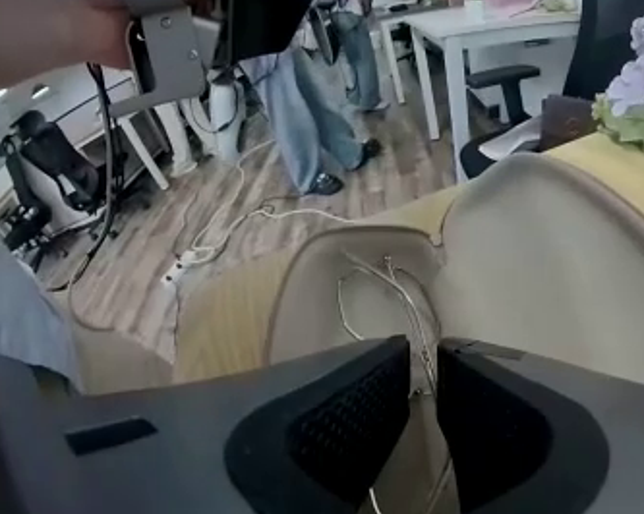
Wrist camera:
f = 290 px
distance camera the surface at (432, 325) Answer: Approx. 6 in
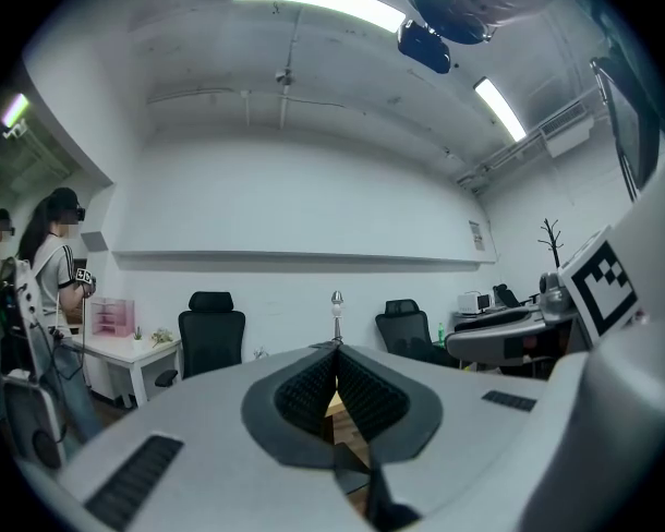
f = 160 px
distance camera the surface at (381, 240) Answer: Approx. 65 in
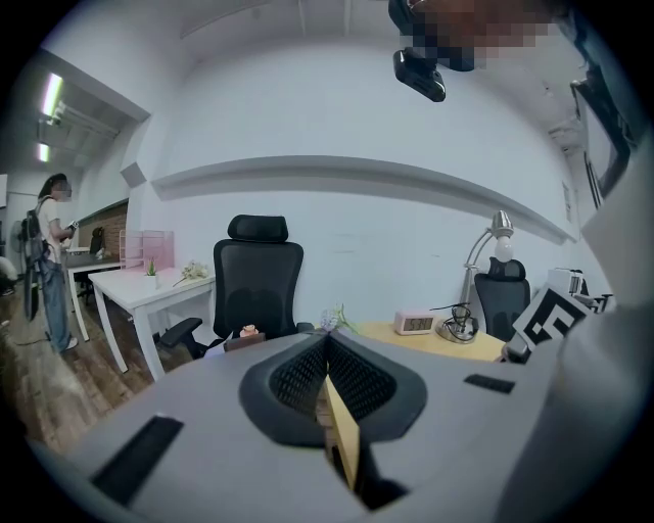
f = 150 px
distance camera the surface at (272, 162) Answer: Approx. 32 in
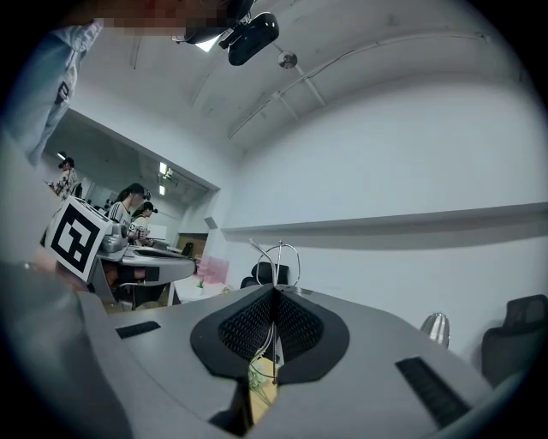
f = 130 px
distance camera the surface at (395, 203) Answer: Approx. 21 in
